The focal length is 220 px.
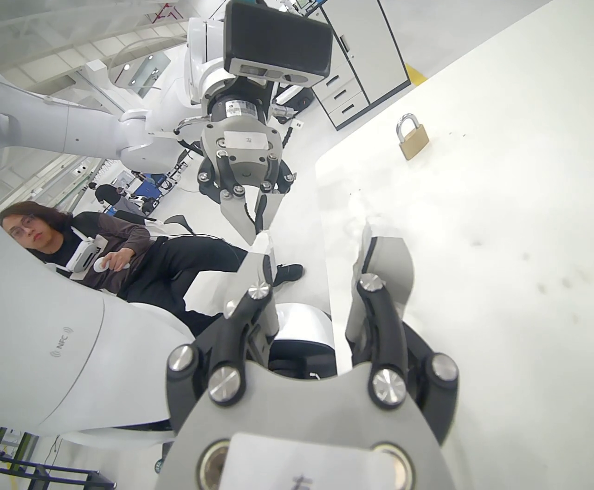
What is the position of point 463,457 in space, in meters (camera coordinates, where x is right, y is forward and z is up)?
(0.117, 0.141, -0.162)

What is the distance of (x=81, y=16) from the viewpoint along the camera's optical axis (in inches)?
132.64

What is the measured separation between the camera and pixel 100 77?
403.2 centimetres

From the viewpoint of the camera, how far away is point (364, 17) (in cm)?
150.8

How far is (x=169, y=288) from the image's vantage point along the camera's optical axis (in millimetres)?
1115

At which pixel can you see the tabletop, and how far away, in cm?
(524, 254), 18.6 cm

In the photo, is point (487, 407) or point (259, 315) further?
point (487, 407)

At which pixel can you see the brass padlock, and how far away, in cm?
(413, 140), 33.2 cm

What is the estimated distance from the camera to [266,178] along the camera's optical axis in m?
0.203

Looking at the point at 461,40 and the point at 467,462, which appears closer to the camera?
the point at 467,462

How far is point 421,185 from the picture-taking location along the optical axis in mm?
303

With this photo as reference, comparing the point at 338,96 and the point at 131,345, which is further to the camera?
the point at 338,96

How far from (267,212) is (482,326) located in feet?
0.670

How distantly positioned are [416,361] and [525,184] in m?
0.260

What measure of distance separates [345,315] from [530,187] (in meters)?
0.237

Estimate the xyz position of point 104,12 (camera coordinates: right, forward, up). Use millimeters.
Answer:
(-3751, 3635, 4214)

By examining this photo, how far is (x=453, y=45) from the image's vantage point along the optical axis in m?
1.847

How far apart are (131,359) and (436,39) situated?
3.199 metres

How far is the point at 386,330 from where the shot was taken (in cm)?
6.8
